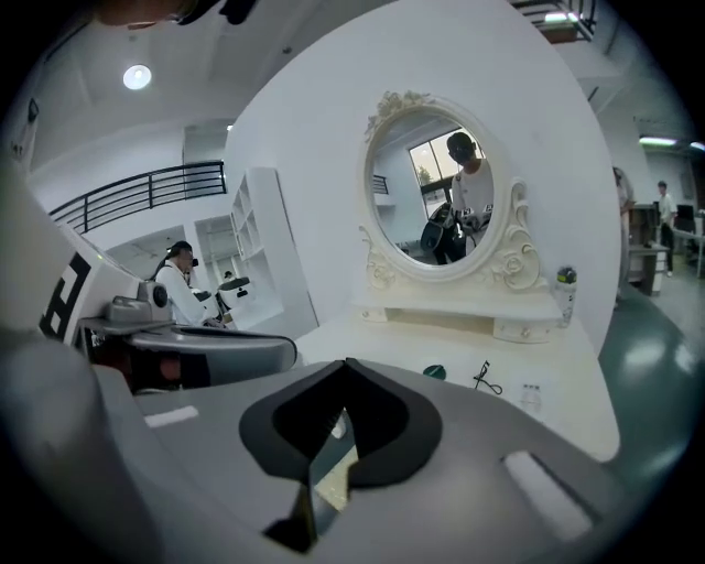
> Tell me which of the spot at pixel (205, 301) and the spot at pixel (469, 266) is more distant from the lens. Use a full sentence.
Seen from the camera, of the spot at pixel (205, 301) and the spot at pixel (469, 266) the further one is the spot at pixel (205, 301).
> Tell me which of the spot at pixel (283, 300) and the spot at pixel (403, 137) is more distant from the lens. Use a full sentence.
Seen from the camera, of the spot at pixel (283, 300) and the spot at pixel (403, 137) the further one is the spot at pixel (283, 300).
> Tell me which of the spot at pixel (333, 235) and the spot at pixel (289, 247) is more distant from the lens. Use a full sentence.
Seen from the camera, of the spot at pixel (333, 235) and the spot at pixel (289, 247) the further one is the spot at pixel (289, 247).
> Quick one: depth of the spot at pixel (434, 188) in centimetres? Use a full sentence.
The spot at pixel (434, 188) appears at a camera distance of 50.2 centimeters.
